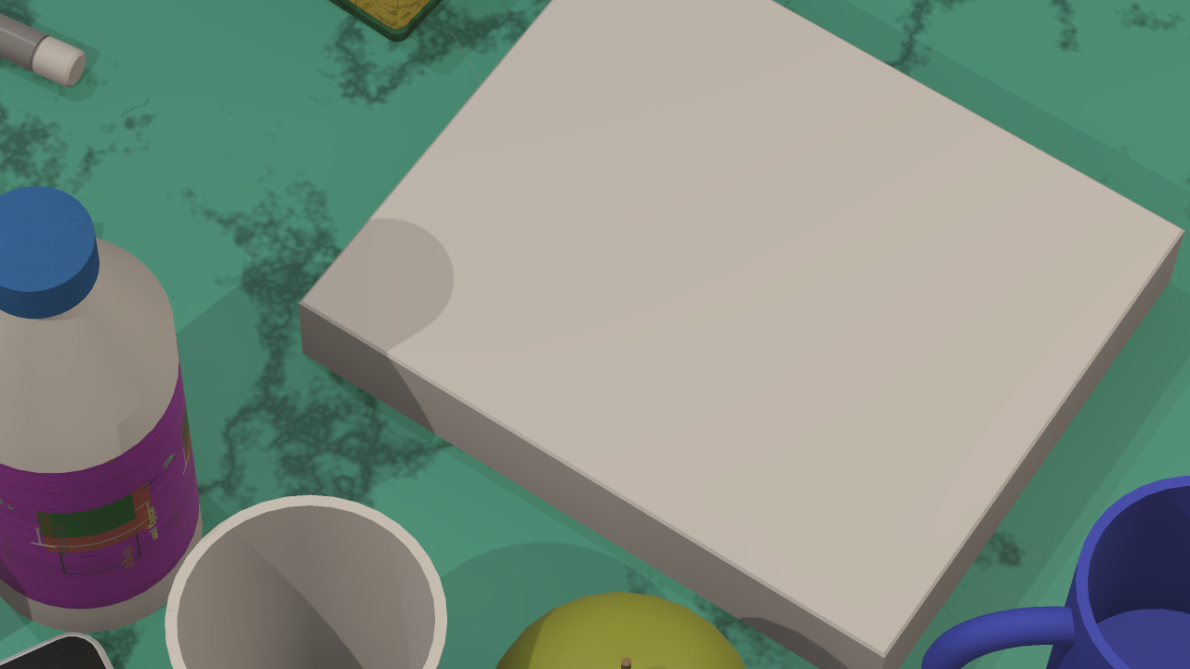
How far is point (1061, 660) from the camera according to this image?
1.003 metres

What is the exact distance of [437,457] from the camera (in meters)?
1.078

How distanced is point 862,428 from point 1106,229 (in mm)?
97

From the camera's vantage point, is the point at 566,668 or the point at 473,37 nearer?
the point at 566,668

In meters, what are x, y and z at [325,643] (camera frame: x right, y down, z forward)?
(-0.072, 0.082, 1.022)

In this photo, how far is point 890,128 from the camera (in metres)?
1.101

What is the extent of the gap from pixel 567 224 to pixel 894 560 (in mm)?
137

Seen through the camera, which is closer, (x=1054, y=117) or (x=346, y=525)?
(x=346, y=525)

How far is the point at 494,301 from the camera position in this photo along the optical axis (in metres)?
1.069

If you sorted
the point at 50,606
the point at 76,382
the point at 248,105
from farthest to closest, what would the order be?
the point at 248,105 → the point at 50,606 → the point at 76,382

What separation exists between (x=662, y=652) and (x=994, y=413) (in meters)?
0.136

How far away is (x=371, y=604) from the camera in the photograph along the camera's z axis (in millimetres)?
999

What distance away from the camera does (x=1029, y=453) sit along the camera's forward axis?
105.2cm

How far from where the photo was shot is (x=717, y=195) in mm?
1088

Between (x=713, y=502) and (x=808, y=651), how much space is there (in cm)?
4.9

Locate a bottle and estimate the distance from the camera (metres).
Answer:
[87, 424], 0.954 metres

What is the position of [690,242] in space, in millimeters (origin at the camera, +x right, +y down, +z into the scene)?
(27, -26, 1080)

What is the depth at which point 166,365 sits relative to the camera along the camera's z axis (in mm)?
966
